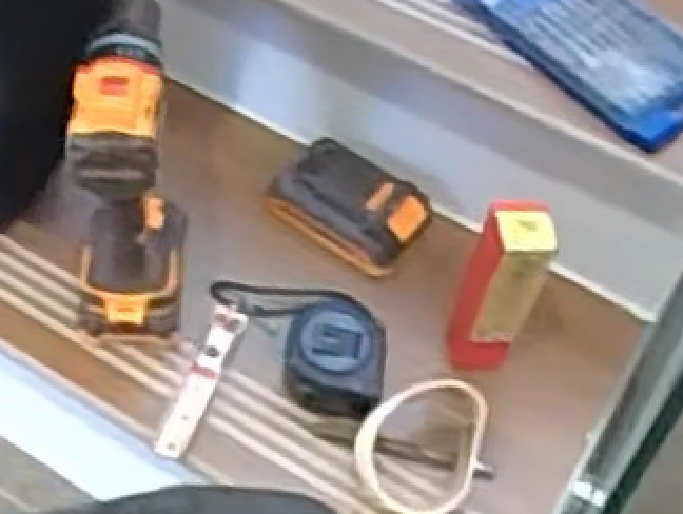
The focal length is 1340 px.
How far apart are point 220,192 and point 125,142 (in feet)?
0.941

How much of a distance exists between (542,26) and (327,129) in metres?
0.211

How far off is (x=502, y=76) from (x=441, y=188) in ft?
0.525

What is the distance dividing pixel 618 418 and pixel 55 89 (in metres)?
0.500

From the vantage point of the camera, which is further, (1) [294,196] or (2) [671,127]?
(1) [294,196]

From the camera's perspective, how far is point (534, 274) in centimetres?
91.9

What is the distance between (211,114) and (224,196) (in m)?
0.079

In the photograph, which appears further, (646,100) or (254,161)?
(254,161)

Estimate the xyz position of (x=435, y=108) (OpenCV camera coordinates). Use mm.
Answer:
(71, -112, 1017)

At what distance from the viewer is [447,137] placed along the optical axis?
40.80 inches

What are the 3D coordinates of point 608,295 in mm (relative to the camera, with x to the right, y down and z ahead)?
(203, 29, 1053)

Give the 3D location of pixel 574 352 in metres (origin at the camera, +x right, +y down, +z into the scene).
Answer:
(0.174, 0.071, 1.038)

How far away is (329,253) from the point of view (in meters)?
1.053

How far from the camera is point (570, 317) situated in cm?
104.8

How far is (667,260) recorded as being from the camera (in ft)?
3.364

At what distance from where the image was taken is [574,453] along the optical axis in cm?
99.9

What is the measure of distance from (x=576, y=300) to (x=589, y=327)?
2.3cm

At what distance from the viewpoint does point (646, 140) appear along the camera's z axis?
2.991ft

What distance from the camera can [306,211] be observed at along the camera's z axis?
105.1 centimetres

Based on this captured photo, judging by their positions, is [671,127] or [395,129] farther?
[395,129]

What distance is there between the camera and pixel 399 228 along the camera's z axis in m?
1.037
